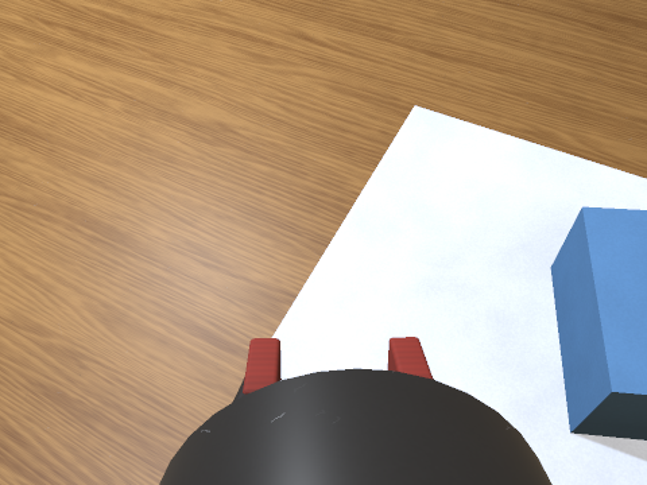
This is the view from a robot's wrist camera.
quick check: point [115, 278] or point [449, 255] closer to cam?
point [449, 255]
How much more distant from the viewpoint is point [395, 59] than point [539, 372]? (in cm) Roughly is fine. Write numbers in words.
one hundred fifteen centimetres
From the camera, how far is point [38, 33]? (in cm) Roughly is fine. Write numbers in words.
one hundred forty-seven centimetres
camera to point [146, 329] distance pls
(in cm) Roughly is fine. Write numbers in words.
one hundred one centimetres
What's the camera's distance to point [147, 233]? (in cm) Roughly is fine. Write numbers in words.
one hundred twelve centimetres
how far point [395, 59] from point [38, 33]
(in cm) Roughly is fine. Write numbers in words.
eighty-eight centimetres
